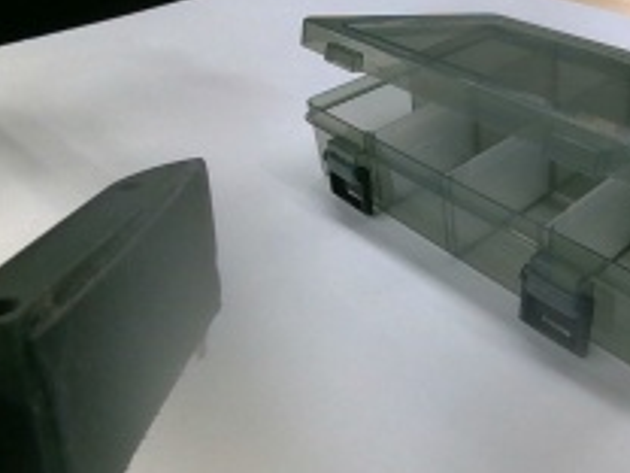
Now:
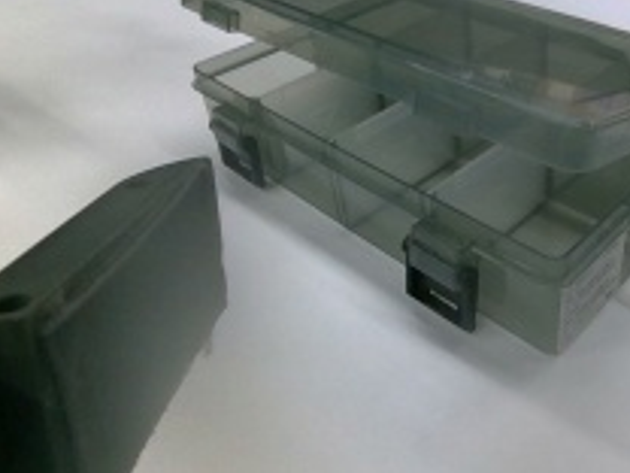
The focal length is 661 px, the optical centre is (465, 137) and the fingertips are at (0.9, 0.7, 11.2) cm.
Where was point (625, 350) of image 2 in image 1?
out of view
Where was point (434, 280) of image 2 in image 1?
[551, 307]
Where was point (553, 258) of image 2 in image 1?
out of view
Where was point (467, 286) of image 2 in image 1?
[584, 314]
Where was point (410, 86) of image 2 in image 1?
[527, 124]
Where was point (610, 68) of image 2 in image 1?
out of view
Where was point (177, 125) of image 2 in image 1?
[277, 155]
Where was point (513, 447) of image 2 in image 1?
out of view
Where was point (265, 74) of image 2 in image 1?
[370, 107]
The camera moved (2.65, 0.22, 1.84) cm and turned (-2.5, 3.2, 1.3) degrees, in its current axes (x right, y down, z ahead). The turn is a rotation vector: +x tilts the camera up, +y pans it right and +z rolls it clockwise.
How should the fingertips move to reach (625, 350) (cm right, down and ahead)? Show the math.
Same point in image 1: out of view, so can't triangulate
Depth ≈ 20.1 cm
Right of the camera = (x - centre x) * depth / focal length = (625 - 465) * 20.1 / 661 = 4.9 cm
Down from the camera = (y - centre y) * depth / focal length = (350 - 137) * 20.1 / 661 = 6.5 cm
Offset = (right, down, depth) - fingertips = (4.9, 6.5, 20.1) - (0.9, 0.7, 11.2) = (4.0, 5.8, 8.9) cm
Between the fingers? no
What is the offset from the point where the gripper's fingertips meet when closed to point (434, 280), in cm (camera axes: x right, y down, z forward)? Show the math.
Same point in image 1: (551, 307)
Lens distortion: small
Without the rotation = (551, 307) rotated by (2.5, -3.2, -1.3) degrees = (516, 274)
Shift in x = 516 - 434 = 82 px
Pixels from centre = 516 - 465 = 51 px
Depth = (focal length * move right - pixels from centre * move ahead) / shift = (661 * 2.65 - 51 * 1.84) / 82 = (1751.65 - 93.84) / 82 = 1657.81 / 82 = 20.2 cm
Right of the camera = (x - centre x) * depth / focal length = (434 - 465) * 20.2 / 661 = -0.9 cm
Down from the camera = (y - centre y) * depth / focal length = (280 - 137) * 20.2 / 661 = 4.4 cm
Offset = (right, down, depth) - fingertips = (-0.9, 4.4, 20.2) - (0.9, 0.7, 11.2) = (-1.8, 3.7, 9.0) cm
Between the fingers? no
